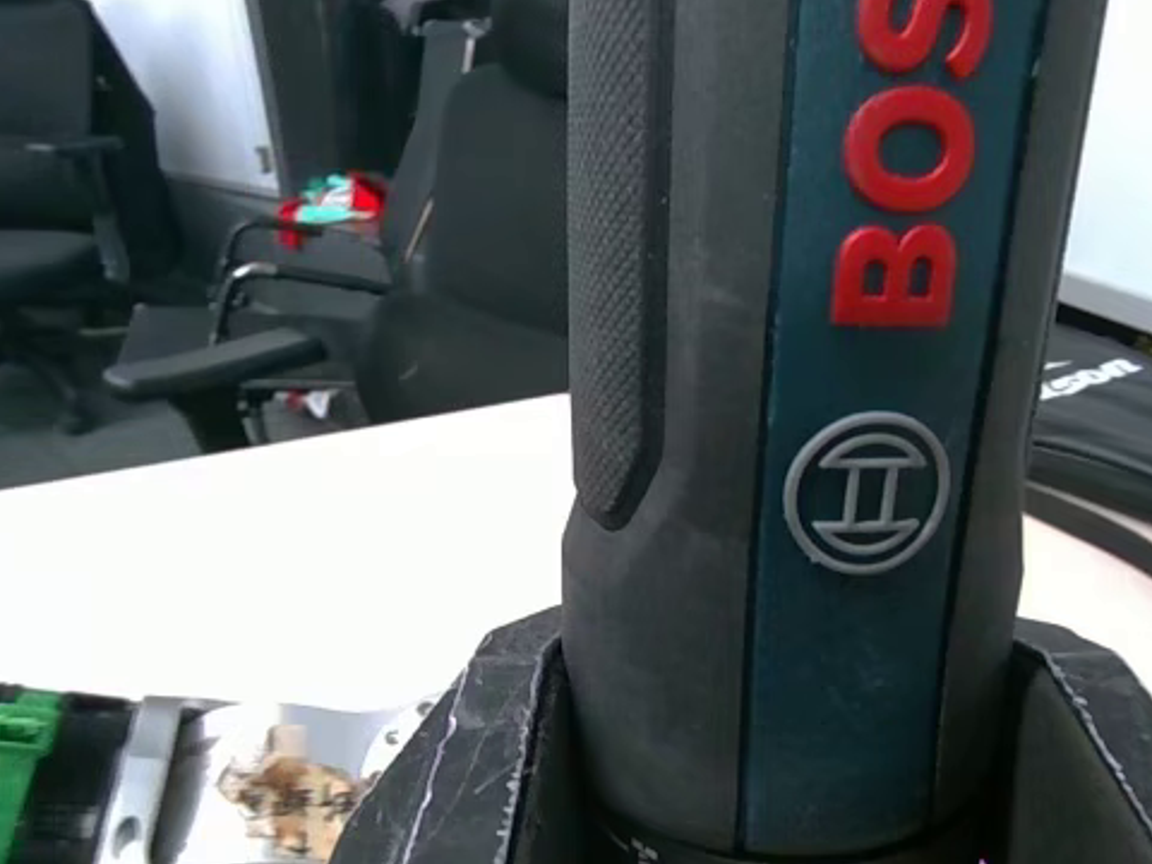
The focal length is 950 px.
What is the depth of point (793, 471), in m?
0.063
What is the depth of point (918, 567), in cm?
6.6
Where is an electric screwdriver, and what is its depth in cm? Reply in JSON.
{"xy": [826, 150], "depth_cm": 5.8}
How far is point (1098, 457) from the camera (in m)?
0.544
